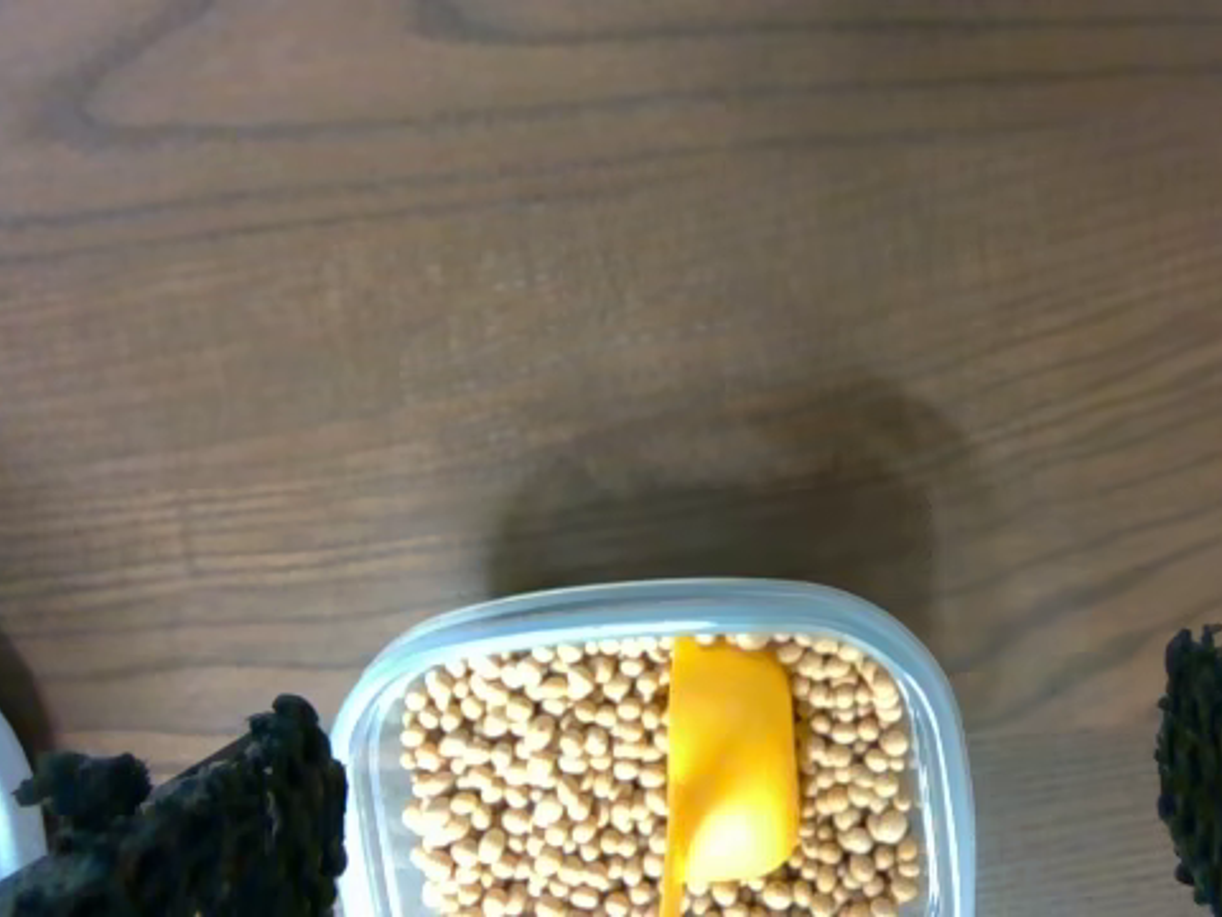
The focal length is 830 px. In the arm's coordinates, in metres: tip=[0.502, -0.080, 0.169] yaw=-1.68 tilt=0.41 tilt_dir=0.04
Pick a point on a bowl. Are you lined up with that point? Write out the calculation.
Bowl: pixel (665, 607)
Where the gripper would land: (748, 583)
Offset right in the picture ≈ -0.021 m
Offset up in the picture ≈ -0.006 m
Picture right, in the arm's axes = (cos(yaw), sin(yaw)) = (cos(-1.68), sin(-1.68)) = (-0.109, -0.994)
Picture up, in the arm's axes = (-sin(yaw), cos(yaw)) = (0.994, -0.109)
Move = offset right × picture right + offset up × picture up = -0.021 × (-0.109, -0.994) + (-0.006) × (0.994, -0.109) = (-0.004, 0.022) m
Target = tip + move = (0.502, -0.080) + (-0.004, 0.022) = (0.498, -0.058) m
Length of the move = √((-0.004)² + 0.022²) = 0.022 m
Lined up (within 0.02 m)? 0.022 ≥ 0.02, so no
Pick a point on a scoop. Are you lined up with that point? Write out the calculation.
Scoop: pixel (734, 767)
Where the gripper would land: (748, 583)
Offset right in the picture ≈ -0.003 m
Offset up in the picture ≈ -0.046 m
Picture right, in the arm's axes = (cos(yaw), sin(yaw)) = (cos(-1.68), sin(-1.68)) = (-0.109, -0.994)
Picture up, in the arm's axes = (-sin(yaw), cos(yaw)) = (0.994, -0.109)
Move = offset right × picture right + offset up × picture up = -0.003 × (-0.109, -0.994) + (-0.046) × (0.994, -0.109) = (-0.045, 0.008) m
Target = tip + move = (0.502, -0.080) + (-0.045, 0.008) = (0.457, -0.072) m
Length of the move = √((-0.045)² + 0.008²) = 0.046 m
Lined up (within 0.02 m)? 0.046 ≥ 0.02, so no
